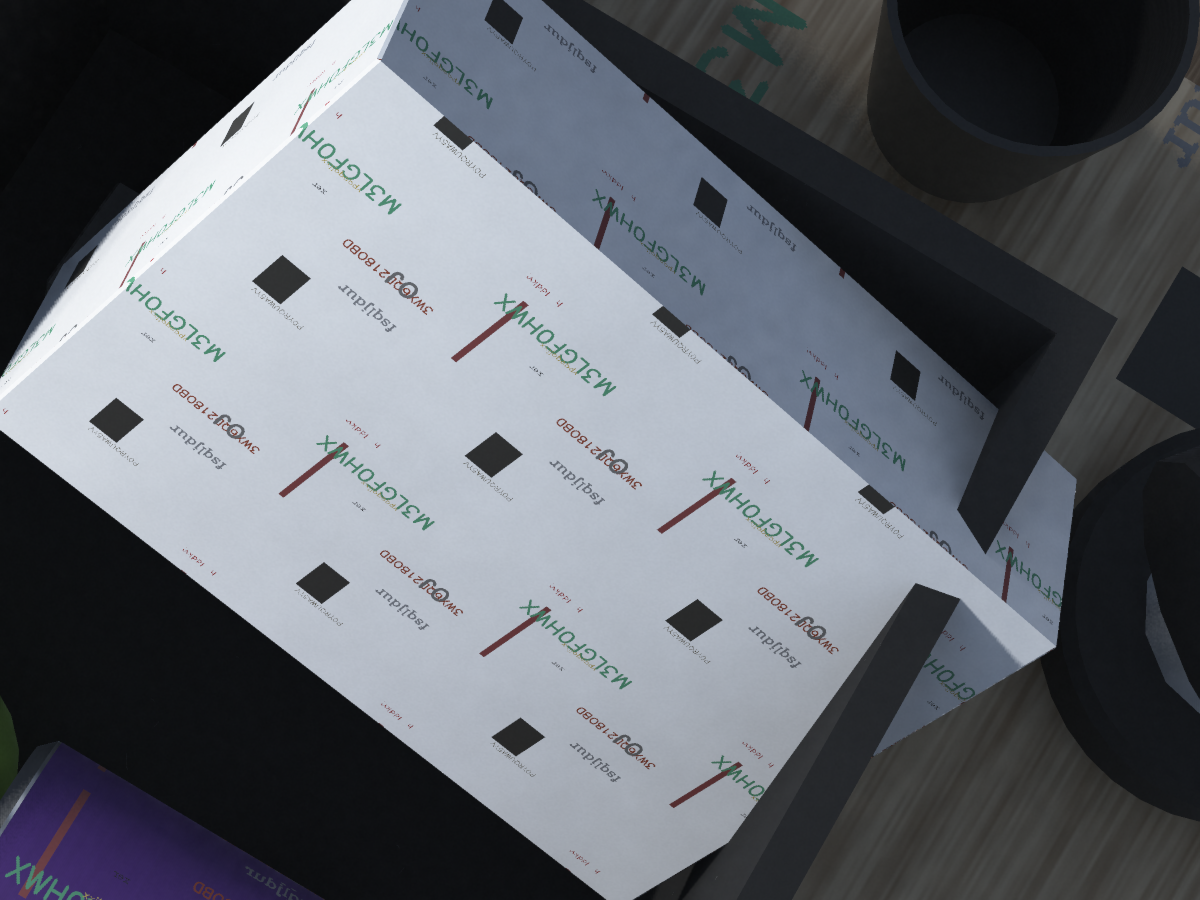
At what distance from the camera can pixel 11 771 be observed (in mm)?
864

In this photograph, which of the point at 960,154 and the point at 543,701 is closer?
the point at 543,701

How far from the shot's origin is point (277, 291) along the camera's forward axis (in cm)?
71.8

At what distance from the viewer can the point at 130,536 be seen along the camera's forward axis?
3.073ft

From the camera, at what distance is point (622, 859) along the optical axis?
818 millimetres

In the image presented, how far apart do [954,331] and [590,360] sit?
12.1 centimetres

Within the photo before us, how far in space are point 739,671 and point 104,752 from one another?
242mm

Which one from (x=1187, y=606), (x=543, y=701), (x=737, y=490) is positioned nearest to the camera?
(x=737, y=490)

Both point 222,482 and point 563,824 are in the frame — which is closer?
point 222,482

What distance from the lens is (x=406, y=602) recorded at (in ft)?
2.54

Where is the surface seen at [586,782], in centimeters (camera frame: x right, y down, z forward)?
(-0.3, 8.5, 80.2)

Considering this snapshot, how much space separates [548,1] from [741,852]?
212 millimetres

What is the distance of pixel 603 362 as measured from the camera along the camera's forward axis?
28.05 inches

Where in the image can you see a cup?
[1018, 85]

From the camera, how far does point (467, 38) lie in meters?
0.70

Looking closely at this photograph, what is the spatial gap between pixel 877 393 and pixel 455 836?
25.2cm

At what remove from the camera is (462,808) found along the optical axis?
0.93m

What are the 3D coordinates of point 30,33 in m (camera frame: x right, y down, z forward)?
(-0.160, -0.117, 0.876)
